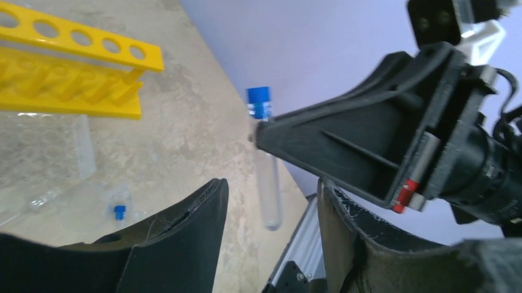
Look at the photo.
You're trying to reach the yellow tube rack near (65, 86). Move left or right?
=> Left
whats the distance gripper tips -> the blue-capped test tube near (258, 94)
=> 0.05 meters
